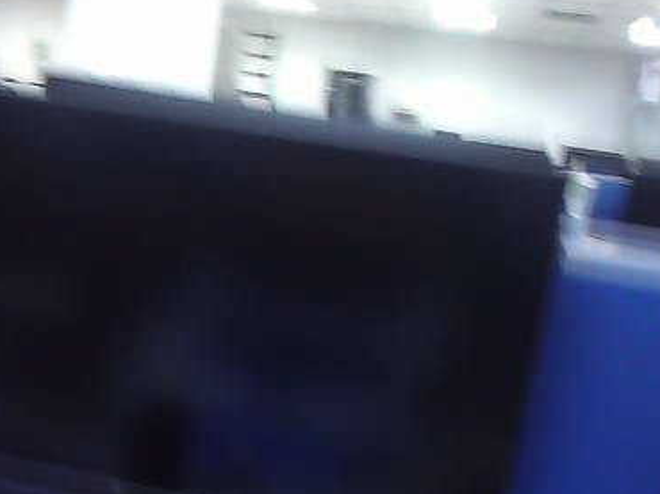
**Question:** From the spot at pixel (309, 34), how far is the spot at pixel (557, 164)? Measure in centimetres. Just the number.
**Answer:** 563.6

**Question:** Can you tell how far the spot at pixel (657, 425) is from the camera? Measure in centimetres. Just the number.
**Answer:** 74.8

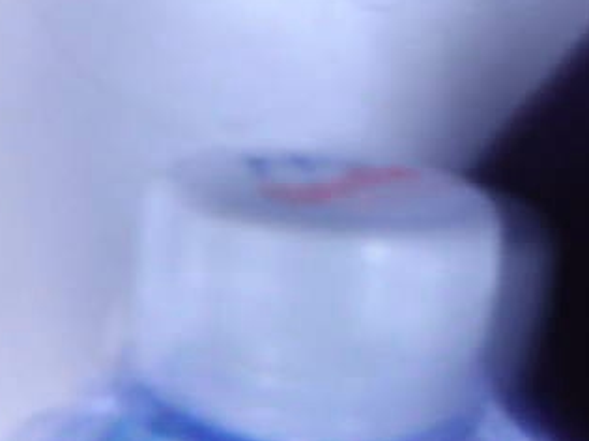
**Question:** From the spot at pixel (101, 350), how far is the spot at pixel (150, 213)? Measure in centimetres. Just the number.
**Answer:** 2.2

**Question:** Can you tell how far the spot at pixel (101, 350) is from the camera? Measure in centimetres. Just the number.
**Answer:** 12.5

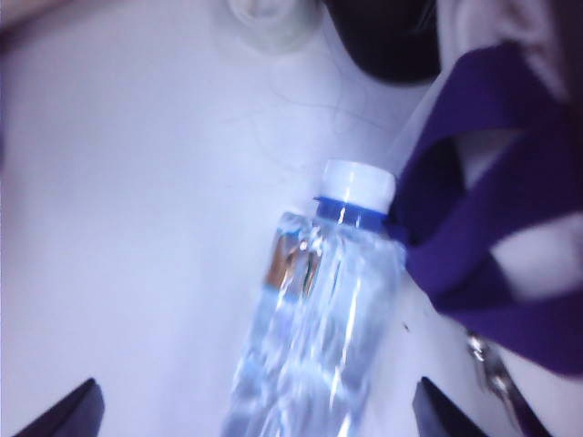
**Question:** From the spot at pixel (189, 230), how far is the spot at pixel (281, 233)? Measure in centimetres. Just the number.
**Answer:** 7.7

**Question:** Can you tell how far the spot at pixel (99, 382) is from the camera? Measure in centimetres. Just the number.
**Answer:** 23.7

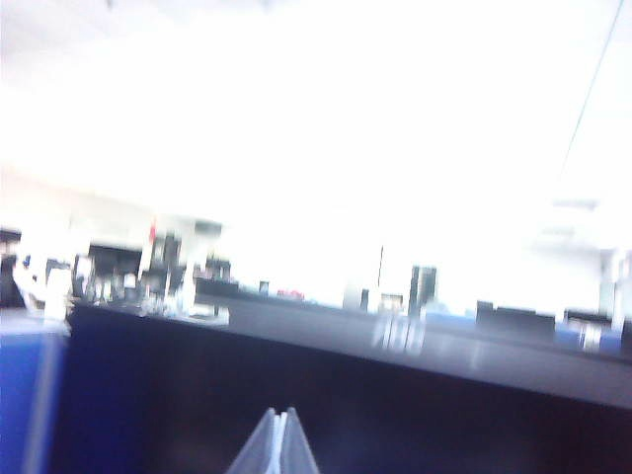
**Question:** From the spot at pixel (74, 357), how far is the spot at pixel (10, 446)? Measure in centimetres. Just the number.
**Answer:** 26.6

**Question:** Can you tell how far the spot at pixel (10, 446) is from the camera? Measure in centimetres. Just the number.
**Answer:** 65.0

